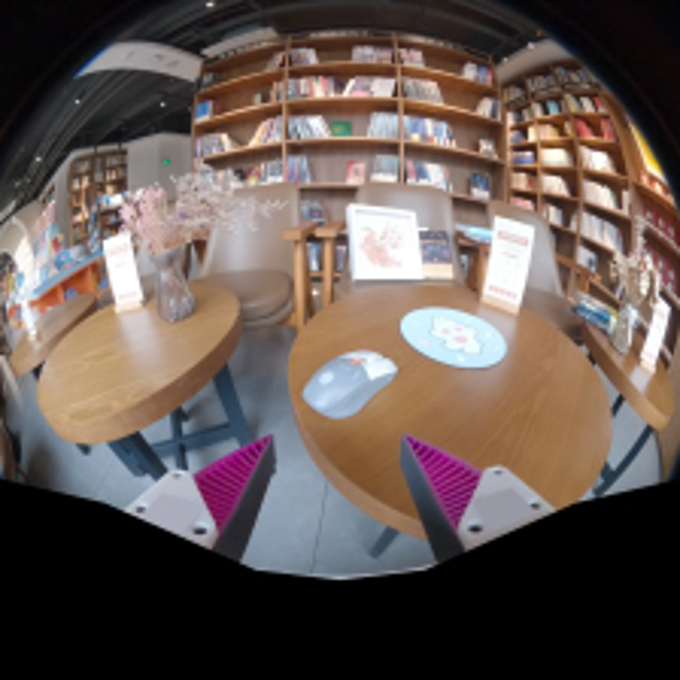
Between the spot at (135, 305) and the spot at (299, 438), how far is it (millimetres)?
The distance is about 678 millimetres.

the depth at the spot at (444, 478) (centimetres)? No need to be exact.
I'd estimate 10 centimetres.

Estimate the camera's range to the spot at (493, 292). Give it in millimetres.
Roughly 565 millimetres.

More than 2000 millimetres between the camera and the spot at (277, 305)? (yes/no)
No

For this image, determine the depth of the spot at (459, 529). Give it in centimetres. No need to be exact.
The depth is 6 centimetres.

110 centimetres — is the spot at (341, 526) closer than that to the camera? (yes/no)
Yes

